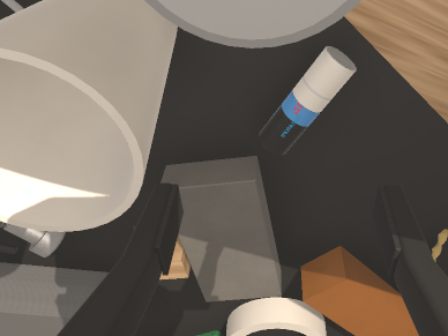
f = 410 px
The cup seen at (46,124) sits on which side of the fingers, left or right?

left

Determine the axial distance between the fingertips and the cup seen at (46,124). A rough figure will do.

about 0.07 meters

Along the gripper's pointing direction, would the battery lie beyond a 0.17 meters advance?

no

tcp to the box seen at (226,228) along the approach axis, how far
A rough figure will do.

about 0.11 meters

The block seen at (357,300) is how far from the camera? A rough figure will do.

about 0.32 meters

hand lined up w/ the battery to within 0.03 meters?

no

how far is the block seen at (357,300) off the gripper centerline, left or right? A rough figure will do.

0.06 meters right

teleop check: sideways distance from claw to the box seen at (226,228)? A rough figure will do.

0.04 meters left

